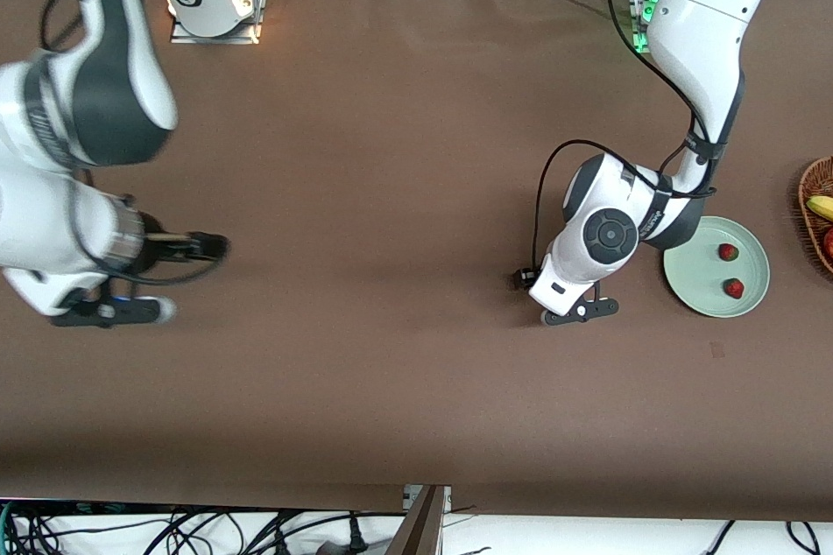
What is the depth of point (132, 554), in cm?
95.0
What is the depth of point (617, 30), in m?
1.26
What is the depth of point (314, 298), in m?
1.07
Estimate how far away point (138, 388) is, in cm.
102.0
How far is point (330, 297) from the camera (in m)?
1.07
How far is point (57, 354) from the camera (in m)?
1.04
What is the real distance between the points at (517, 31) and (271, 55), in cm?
53.7
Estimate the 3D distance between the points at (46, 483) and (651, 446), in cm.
103.3
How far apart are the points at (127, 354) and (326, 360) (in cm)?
36.2
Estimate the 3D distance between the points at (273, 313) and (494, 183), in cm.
49.6
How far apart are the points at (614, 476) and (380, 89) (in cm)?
87.5
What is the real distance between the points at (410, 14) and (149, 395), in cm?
93.1
